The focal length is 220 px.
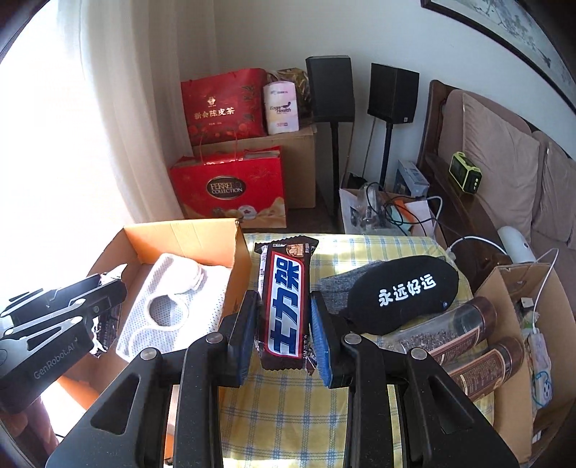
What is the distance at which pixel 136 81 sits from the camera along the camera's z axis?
0.291 m

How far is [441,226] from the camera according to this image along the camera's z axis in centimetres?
59.6

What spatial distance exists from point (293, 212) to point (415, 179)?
0.513 m

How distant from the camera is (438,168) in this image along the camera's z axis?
2.136 feet

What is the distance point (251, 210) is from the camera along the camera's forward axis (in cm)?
64.7

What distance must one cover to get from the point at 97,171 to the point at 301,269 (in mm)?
389

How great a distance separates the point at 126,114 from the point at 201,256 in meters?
0.332

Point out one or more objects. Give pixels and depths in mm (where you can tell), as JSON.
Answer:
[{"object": "yellow checked tablecloth", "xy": [288, 406], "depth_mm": 195}, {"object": "grey cloth", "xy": [334, 292], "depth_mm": 279}, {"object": "box", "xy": [241, 266]}, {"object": "black sleep mask", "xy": [403, 292], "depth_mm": 258}, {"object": "sofa", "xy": [504, 169]}]

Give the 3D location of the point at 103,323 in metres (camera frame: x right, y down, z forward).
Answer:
(-0.134, 0.063, 0.117)

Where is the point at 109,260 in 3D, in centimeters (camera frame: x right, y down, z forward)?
(-29.7, 3.6, 29.4)

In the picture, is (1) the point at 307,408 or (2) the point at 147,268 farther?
(2) the point at 147,268

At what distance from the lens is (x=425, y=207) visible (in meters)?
0.657

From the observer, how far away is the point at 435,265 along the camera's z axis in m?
0.269

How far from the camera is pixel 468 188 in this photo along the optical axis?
0.487 m

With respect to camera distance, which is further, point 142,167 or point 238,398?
point 142,167

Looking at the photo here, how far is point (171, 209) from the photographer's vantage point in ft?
1.657

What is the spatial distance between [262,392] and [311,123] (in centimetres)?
72.8

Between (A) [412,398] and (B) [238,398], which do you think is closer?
(A) [412,398]
